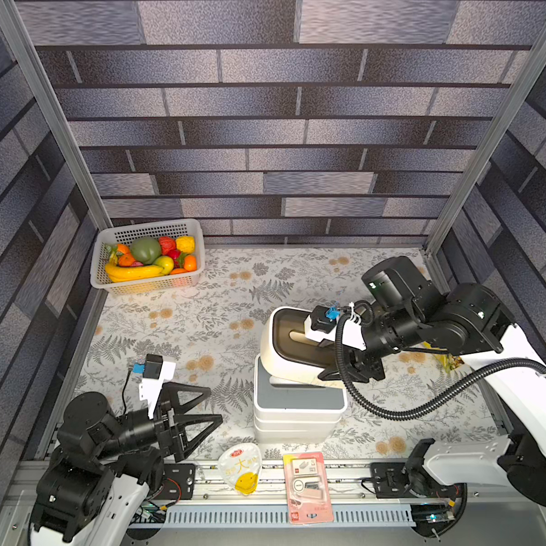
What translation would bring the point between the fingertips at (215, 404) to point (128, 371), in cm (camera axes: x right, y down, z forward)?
-13.0, -7.2, -5.3
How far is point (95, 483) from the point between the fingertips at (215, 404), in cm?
20.2
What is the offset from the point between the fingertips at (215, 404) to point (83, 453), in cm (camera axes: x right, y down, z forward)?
-16.2, 1.7, -12.8
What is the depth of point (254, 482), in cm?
66.9
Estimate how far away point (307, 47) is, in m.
0.79
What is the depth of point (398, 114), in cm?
91.3
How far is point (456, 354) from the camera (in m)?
0.41
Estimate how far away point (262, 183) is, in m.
1.08
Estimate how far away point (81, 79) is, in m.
0.83
